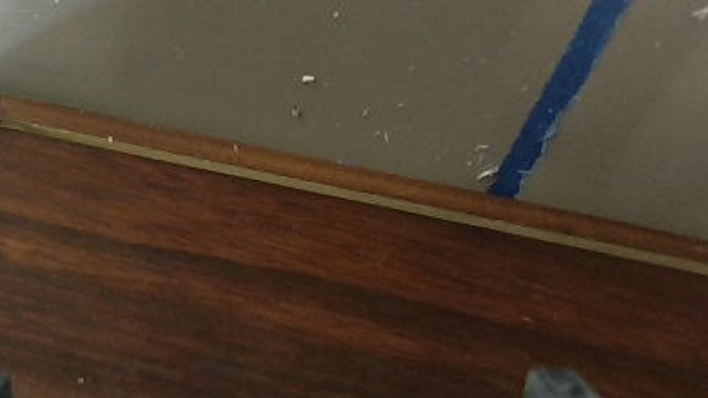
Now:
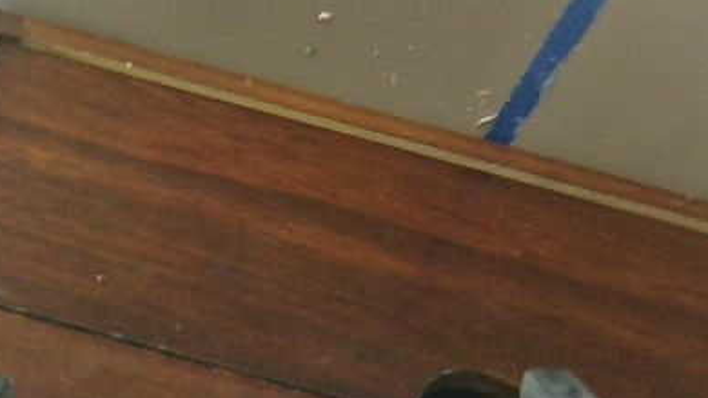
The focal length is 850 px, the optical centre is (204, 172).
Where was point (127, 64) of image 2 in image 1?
[108, 138]
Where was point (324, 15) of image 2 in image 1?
[307, 77]
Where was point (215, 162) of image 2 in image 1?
[201, 241]
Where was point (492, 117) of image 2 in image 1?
[494, 170]
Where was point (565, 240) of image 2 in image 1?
[577, 300]
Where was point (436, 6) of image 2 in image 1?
[424, 63]
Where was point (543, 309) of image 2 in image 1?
hidden
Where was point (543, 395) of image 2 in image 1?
on the gripper
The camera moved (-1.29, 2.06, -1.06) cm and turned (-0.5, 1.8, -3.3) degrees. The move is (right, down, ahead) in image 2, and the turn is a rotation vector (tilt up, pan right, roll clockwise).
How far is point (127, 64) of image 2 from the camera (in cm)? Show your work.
Match in image 1: (108, 138)
Lens distortion: small
Without the rotation = (108, 138) rotated by (0.5, -1.8, 3.3) degrees = (83, 124)
Parallax in y = 124 - 64 = 60 px
Pixels from centre = 124 - 172 = -48 px
Depth = (focal length * move down - pixels from centre * move ahead) / parallax = (850 * 2.06 - (-48) * (-1.06)) / 60 = (1751 - 50.88) / 60 = 1700.12 / 60 = 28.3 cm
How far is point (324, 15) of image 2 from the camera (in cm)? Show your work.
Match in image 1: (307, 77)
Lens distortion: small
Without the rotation = (307, 77) rotated by (0.5, -1.8, 3.3) degrees = (286, 75)
Parallax in y = 75 - 15 = 60 px
Pixels from centre = 75 - 172 = -97 px
Depth = (focal length * move down - pixels from centre * move ahead) / parallax = (850 * 2.06 - (-97) * (-1.06)) / 60 = (1751 - 102.82) / 60 = 1648.18 / 60 = 27.5 cm
